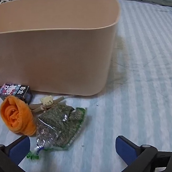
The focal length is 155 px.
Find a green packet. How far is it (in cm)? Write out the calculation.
Pixel: (62, 123)
Edges: (36, 127), (74, 138)
Apparent span = sqrt((74 - 36)^2 + (138 - 127)^2) = 40 px
Real span ≈ 5.1 cm
Distance from the camera = focal length * real span / apparent span = 155 * 5.1 / 40 = 19.8 cm
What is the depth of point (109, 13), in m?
0.264
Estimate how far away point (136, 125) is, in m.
0.202
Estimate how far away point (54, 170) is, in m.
0.172
